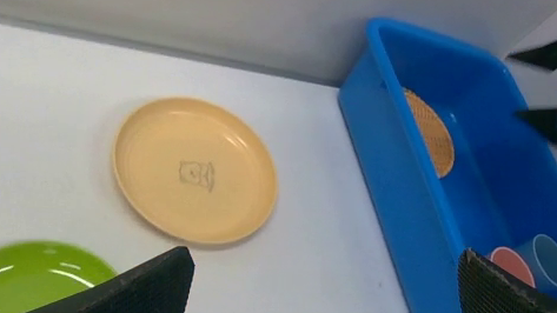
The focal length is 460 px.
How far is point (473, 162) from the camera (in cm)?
93.2
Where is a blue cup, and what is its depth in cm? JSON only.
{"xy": [545, 258], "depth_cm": 70.2}
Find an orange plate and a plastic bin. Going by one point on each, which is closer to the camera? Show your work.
Orange plate: pixel (194, 170), depth ≈ 56.3 cm
Plastic bin: pixel (503, 193), depth ≈ 88.7 cm
Depths: 56.3 < 88.7
Closer: orange plate
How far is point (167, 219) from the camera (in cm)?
51.3
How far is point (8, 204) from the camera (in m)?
0.43
